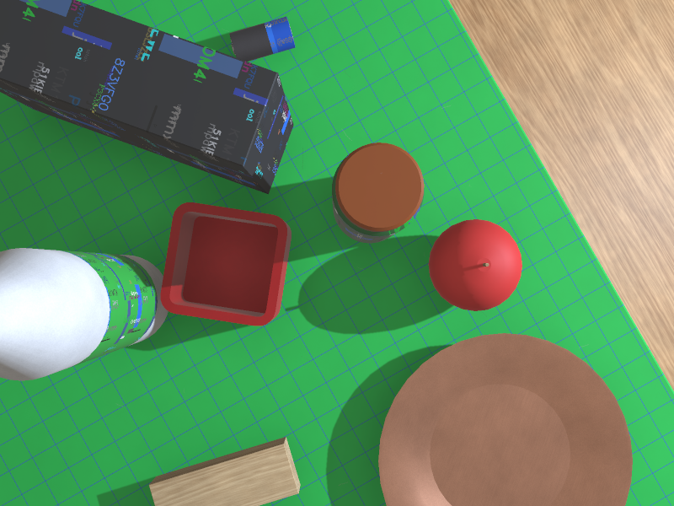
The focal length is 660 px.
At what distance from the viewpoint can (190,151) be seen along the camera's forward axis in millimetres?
438

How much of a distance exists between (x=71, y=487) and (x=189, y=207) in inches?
10.31

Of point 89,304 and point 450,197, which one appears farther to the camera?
point 450,197

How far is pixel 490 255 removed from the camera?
0.50 m

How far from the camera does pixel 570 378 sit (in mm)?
549

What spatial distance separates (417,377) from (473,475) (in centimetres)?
9.9

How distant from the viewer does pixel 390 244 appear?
567 millimetres

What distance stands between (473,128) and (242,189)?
0.675 feet

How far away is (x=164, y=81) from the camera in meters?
0.42

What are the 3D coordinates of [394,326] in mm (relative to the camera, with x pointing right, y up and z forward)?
(49, -63, 566)

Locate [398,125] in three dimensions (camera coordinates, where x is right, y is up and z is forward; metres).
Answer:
(0.053, 0.110, 0.570)

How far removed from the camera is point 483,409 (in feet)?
1.84

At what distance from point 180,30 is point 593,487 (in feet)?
1.71

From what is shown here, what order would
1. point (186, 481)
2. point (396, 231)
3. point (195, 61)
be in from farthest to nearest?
point (186, 481), point (396, 231), point (195, 61)

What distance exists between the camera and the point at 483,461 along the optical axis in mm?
559

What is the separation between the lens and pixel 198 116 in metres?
0.42
